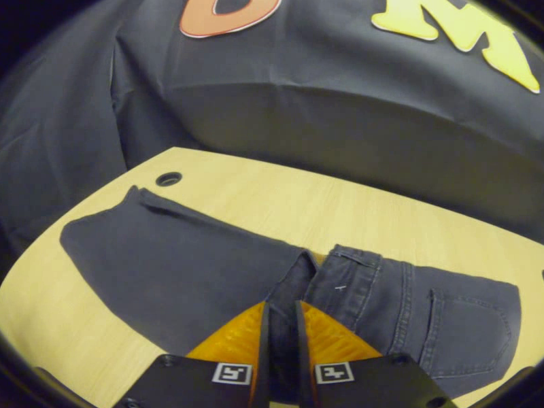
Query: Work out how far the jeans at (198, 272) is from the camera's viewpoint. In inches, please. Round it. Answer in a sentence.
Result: The distance from the camera to the jeans at (198, 272) is 8 in.
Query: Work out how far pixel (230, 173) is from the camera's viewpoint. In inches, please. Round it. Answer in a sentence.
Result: The distance from the camera to pixel (230, 173) is 16 in.
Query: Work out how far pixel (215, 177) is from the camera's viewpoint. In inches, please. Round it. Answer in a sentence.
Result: The distance from the camera to pixel (215, 177) is 16 in.
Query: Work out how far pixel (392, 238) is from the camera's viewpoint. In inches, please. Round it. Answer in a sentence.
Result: The distance from the camera to pixel (392, 238) is 11 in.
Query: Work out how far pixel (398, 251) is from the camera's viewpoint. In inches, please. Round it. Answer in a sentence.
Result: The distance from the camera to pixel (398, 251) is 10 in.
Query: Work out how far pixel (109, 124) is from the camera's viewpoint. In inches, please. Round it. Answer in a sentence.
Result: The distance from the camera to pixel (109, 124) is 15 in.
